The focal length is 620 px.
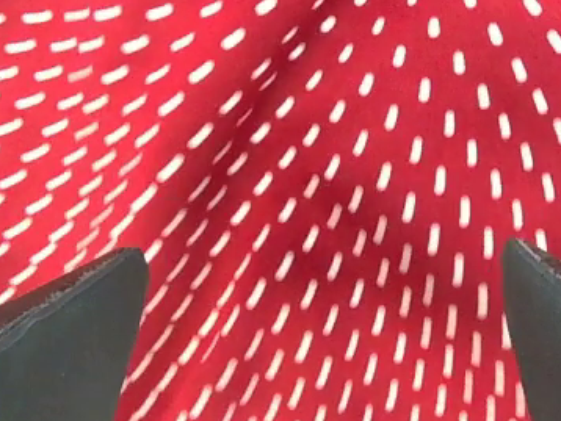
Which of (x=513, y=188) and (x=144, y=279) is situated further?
(x=513, y=188)

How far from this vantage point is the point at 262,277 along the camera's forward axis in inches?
8.67

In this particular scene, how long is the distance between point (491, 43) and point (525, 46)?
0.034 ft

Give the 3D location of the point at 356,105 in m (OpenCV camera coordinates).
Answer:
(0.025, -0.034, 0.198)

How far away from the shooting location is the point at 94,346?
0.405 ft

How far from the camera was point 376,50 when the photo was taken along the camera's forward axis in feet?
0.631

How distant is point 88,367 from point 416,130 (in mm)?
121

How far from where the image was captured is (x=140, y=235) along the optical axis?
8.69 inches

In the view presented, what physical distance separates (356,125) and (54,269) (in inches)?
4.72

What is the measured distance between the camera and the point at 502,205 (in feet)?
0.633

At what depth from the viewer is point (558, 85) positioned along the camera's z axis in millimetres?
179

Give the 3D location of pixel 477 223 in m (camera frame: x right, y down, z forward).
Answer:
(0.064, 0.004, 0.196)

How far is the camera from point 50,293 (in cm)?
11.5

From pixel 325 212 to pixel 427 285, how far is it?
0.042 metres

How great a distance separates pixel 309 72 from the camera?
20.0cm

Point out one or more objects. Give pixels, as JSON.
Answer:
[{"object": "dotted cloth", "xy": [311, 32]}]
